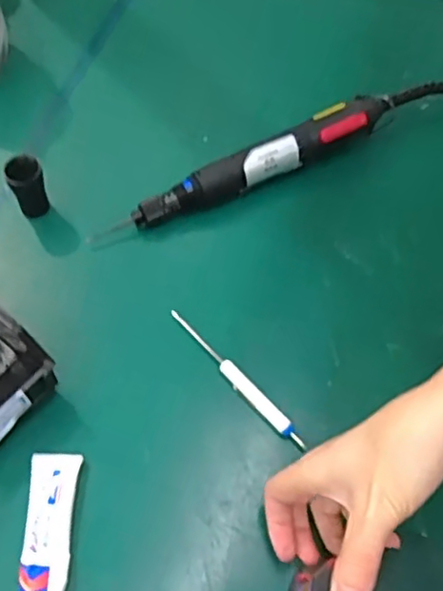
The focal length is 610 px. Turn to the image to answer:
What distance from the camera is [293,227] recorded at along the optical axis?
0.562m

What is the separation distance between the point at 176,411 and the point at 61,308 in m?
0.137

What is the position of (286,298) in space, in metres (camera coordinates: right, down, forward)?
(0.051, 0.005, 0.527)

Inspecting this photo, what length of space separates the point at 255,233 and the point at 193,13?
301 millimetres

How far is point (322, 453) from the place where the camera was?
358mm

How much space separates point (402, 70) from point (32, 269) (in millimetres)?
440

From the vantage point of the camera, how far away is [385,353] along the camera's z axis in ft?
1.646

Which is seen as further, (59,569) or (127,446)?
(127,446)

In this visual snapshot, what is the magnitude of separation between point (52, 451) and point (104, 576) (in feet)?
0.327

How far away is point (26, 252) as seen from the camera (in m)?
0.542

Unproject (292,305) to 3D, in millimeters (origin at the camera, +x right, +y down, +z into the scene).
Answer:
(56, 11, 523)

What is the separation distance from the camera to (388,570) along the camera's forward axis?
0.415m

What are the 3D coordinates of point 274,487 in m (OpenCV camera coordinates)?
(0.033, 0.123, 0.388)

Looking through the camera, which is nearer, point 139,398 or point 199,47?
point 139,398

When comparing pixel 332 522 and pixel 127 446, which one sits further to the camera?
pixel 127 446

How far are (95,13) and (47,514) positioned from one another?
550 millimetres

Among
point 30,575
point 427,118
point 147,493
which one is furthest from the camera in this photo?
point 427,118

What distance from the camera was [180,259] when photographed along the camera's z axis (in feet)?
1.764

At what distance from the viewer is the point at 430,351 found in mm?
503

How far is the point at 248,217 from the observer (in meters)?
0.561

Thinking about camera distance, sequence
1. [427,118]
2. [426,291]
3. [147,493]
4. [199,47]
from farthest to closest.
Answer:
[199,47] → [427,118] → [426,291] → [147,493]

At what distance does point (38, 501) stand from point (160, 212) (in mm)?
266

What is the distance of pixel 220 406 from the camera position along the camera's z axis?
1.546 ft
